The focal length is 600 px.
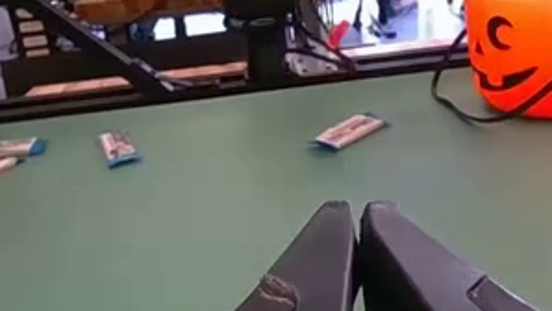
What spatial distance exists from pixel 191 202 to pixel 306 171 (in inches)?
4.21

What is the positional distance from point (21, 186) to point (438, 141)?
0.406m

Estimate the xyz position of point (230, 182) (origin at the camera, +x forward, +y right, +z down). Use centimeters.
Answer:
(54.9, -4.0, 2.4)

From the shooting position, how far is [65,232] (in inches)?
19.63

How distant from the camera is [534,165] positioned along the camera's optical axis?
1.649 ft

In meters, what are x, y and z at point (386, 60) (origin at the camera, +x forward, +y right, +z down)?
(0.814, 0.151, -0.131)

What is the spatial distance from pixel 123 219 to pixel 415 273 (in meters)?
0.455

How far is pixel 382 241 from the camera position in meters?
0.088

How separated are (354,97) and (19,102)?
448 millimetres

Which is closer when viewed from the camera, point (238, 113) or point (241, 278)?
point (241, 278)

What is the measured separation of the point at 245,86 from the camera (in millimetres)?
781

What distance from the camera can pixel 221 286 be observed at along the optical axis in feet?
1.325

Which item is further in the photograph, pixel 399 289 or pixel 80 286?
pixel 80 286

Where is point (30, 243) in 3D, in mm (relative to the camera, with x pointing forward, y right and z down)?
(489, -193, 69)

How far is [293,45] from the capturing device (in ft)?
2.551

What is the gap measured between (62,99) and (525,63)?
0.586 metres

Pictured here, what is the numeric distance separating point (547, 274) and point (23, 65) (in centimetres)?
82.4

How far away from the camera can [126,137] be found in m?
0.680

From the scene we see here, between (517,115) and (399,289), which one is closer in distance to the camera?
(399,289)

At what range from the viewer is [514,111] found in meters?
0.583

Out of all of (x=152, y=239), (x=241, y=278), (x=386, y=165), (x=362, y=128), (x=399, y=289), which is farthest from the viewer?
(x=362, y=128)

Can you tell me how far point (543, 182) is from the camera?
1.564 ft

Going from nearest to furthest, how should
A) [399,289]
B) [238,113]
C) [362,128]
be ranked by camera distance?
[399,289], [362,128], [238,113]
